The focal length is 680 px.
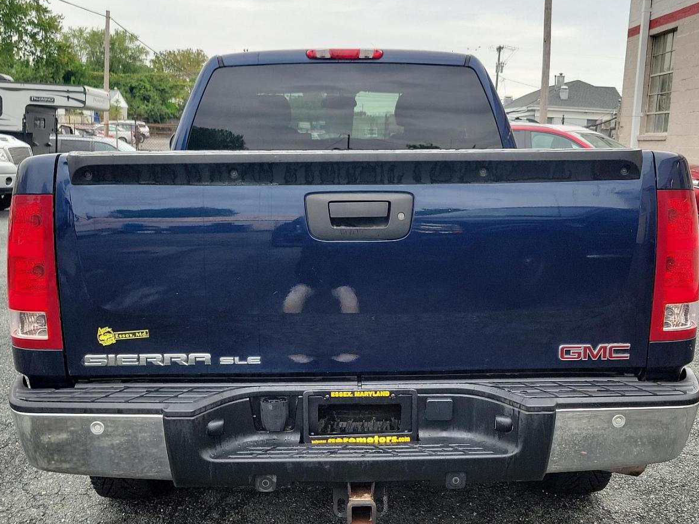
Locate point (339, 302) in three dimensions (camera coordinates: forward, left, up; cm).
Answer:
(218, 3, -13)

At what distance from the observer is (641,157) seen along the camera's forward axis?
2.15 meters

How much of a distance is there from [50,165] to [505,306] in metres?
1.52

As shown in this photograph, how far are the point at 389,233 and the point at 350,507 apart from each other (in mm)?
886

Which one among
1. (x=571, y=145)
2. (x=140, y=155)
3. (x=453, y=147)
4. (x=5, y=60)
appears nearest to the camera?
(x=140, y=155)

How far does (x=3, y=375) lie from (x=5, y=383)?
0.17m

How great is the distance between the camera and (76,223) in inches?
83.5

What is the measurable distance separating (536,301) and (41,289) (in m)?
1.58

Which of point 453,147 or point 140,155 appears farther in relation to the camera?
point 453,147

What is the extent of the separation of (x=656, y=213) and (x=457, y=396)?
2.84 ft

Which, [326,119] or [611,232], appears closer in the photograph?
[611,232]

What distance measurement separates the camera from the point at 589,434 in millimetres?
2108

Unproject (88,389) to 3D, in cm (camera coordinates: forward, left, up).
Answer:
(221, 84, -41)

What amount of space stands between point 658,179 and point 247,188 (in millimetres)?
1318

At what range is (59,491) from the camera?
10.3 ft

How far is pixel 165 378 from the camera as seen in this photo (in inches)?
88.1

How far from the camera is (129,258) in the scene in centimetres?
214

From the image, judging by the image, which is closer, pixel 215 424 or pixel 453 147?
pixel 215 424

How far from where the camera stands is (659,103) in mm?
16344

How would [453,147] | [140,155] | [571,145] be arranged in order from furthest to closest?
[571,145] > [453,147] > [140,155]

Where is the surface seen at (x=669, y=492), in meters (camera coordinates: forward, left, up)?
(3.13, -1.49, -1.07)

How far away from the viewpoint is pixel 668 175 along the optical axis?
7.11 feet

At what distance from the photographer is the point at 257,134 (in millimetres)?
3318
